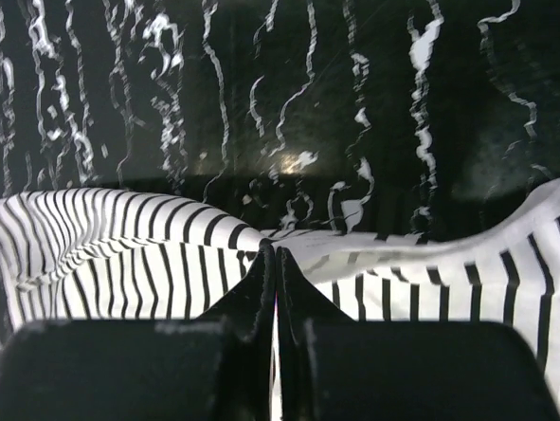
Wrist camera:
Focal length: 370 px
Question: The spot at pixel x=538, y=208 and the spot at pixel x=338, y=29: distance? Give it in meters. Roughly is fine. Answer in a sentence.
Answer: The straight-line distance between the spot at pixel x=538, y=208 and the spot at pixel x=338, y=29 is 0.15 meters.

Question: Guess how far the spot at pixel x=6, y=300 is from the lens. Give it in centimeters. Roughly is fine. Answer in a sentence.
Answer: From the viewpoint of this photo, the spot at pixel x=6, y=300 is 43 centimeters away.

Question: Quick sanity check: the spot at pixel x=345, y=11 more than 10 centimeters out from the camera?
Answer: Yes.

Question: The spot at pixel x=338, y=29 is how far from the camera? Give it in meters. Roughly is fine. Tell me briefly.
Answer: The spot at pixel x=338, y=29 sits 0.23 meters from the camera.

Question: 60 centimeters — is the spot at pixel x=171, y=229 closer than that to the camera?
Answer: Yes.

